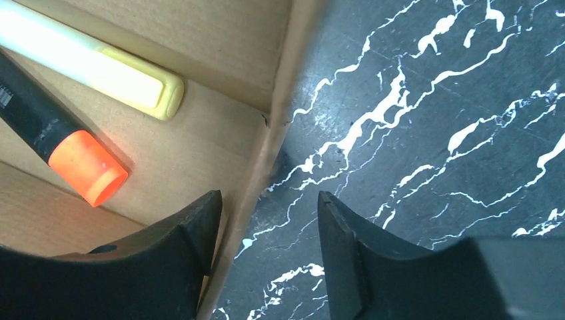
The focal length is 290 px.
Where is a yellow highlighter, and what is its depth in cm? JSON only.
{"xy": [83, 58], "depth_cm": 14.2}
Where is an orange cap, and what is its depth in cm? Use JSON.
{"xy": [81, 161], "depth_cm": 15.0}
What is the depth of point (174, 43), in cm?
15.8
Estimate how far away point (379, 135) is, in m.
0.195
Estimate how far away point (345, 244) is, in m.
0.087
